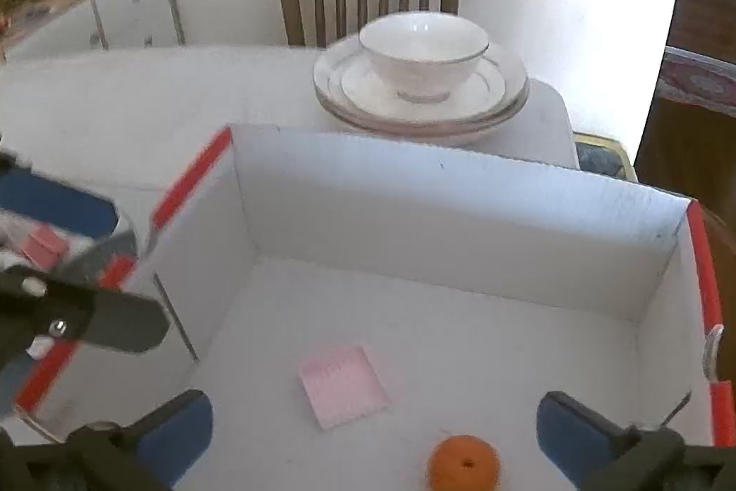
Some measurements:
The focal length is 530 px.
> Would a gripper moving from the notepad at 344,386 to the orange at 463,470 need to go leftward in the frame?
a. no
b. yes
a
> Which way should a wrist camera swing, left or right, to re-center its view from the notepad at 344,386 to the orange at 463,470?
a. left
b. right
b
